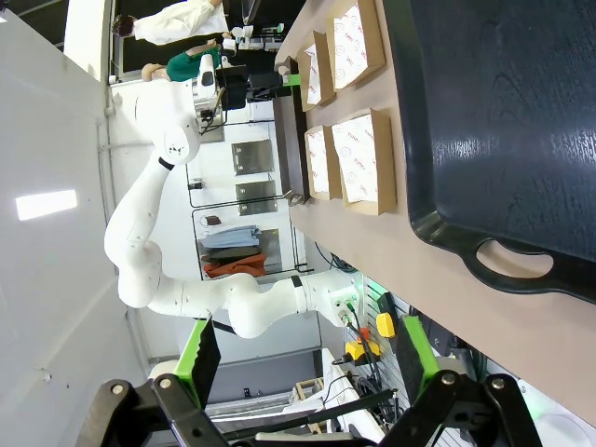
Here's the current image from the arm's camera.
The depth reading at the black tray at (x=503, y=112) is 23 cm.
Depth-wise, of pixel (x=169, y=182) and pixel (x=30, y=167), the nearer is pixel (x=30, y=167).
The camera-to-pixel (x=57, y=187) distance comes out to 266 cm.
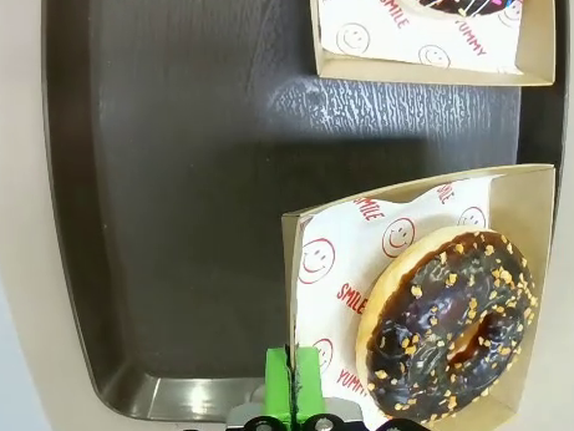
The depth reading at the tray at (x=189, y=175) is 25 cm.
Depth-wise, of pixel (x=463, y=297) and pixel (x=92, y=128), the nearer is pixel (x=463, y=297).
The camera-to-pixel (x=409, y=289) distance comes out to 15 cm.
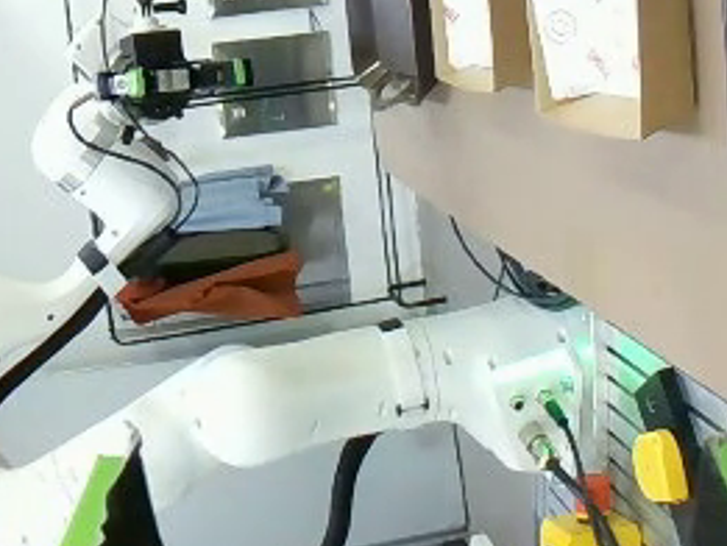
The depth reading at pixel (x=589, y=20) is 50 cm.
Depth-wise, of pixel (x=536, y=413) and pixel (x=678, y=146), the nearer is pixel (x=678, y=146).
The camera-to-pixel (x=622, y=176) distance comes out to 53 cm.
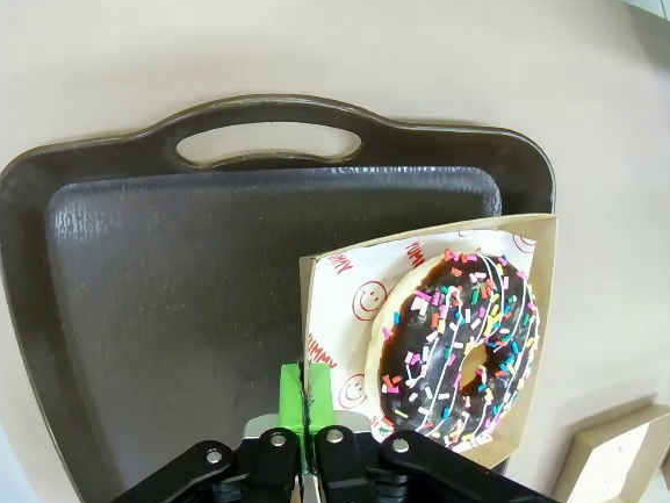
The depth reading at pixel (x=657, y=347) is 28 cm.
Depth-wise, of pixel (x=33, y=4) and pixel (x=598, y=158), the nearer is pixel (x=33, y=4).
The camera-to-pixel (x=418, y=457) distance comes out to 9 cm.
